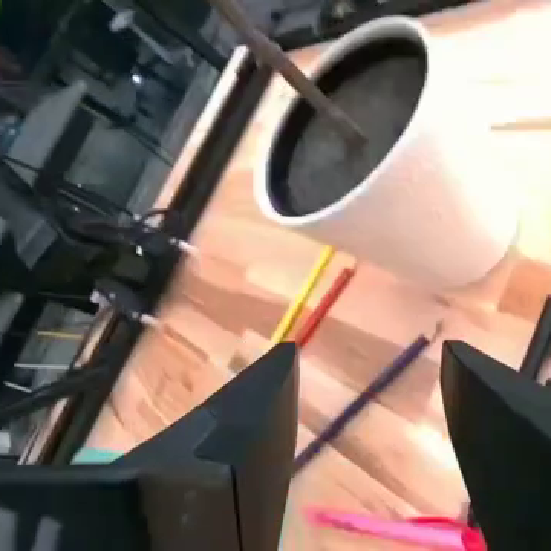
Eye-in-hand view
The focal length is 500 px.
<question>How much more forward travel do the fingers need to be level with the pink pen?</question>
<answer>13.1 centimetres</answer>
<question>am i left of the pink pen
Answer yes or no.</question>
<answer>yes</answer>
